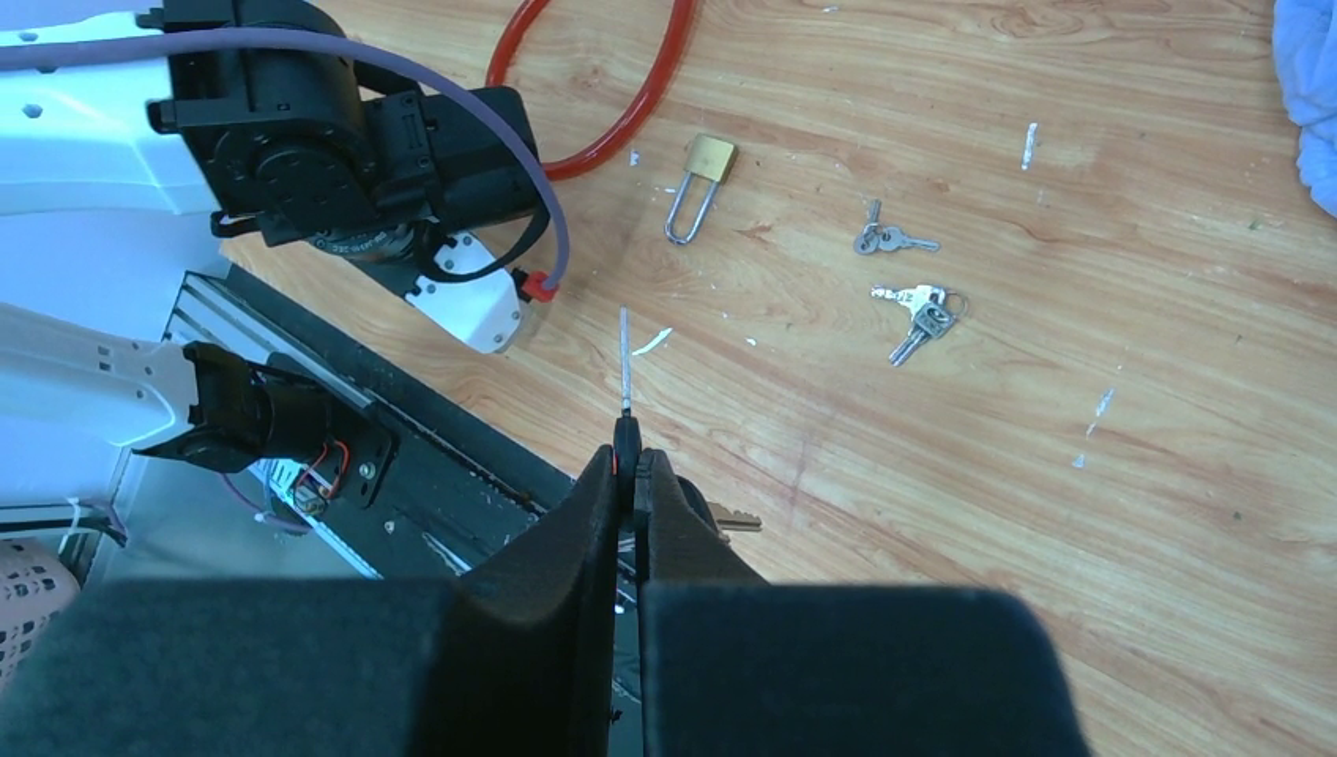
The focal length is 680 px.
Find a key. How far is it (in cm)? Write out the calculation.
Location: (935, 319)
Endpoints: (891, 363), (945, 308)
Span in the image = √((945 − 891)² + (363 − 308)²) = 77 px
Real span ≈ 4.2 cm
Distance from the camera = focal length × real span / span in the image = 680 × 4.2 / 77 = 37.1 cm
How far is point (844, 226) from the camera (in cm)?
40.9
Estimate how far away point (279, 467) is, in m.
0.63
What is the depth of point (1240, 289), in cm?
31.5
